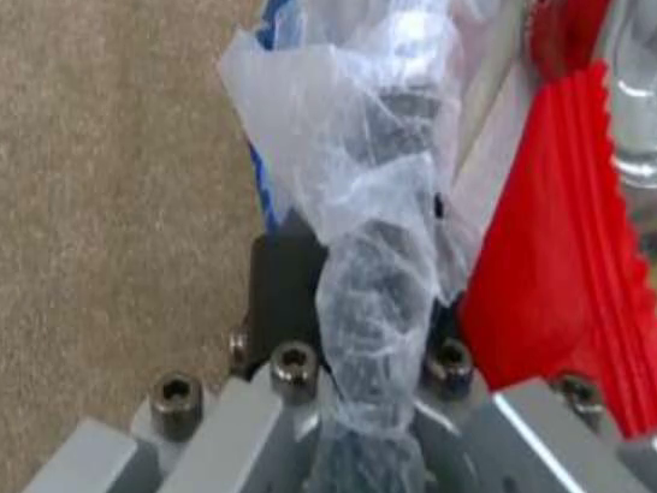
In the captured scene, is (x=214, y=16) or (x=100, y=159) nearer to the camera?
(x=100, y=159)

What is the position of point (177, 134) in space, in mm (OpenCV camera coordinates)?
(-117, -65, 444)

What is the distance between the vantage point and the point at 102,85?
0.44 meters

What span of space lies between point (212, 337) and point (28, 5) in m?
0.25

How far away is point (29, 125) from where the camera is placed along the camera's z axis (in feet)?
1.36

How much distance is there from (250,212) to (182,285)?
0.07 m

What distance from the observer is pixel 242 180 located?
1.474 ft

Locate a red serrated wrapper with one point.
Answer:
(562, 280)

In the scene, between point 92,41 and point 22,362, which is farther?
point 92,41

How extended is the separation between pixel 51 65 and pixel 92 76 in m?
0.03

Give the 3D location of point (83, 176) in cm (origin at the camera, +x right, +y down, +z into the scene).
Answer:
(-17.9, -3.9, 41.5)

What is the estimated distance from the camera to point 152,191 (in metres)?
0.43

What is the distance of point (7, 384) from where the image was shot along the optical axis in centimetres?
36.4

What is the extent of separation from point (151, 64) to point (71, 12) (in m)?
0.07

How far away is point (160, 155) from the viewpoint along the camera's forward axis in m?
0.44

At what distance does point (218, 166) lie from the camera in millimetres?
447

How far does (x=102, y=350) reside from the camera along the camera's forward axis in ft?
1.27
